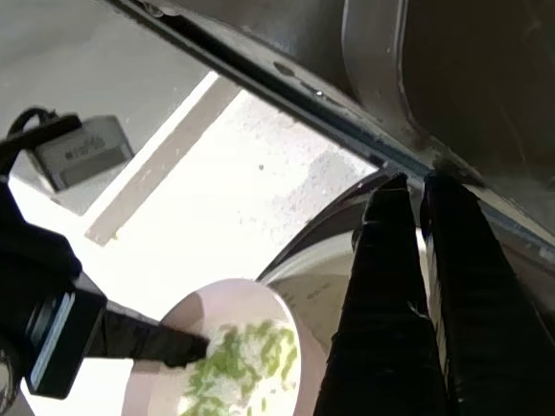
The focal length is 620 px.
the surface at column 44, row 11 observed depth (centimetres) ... 69.6
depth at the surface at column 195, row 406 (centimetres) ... 39.4
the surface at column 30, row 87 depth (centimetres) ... 71.8
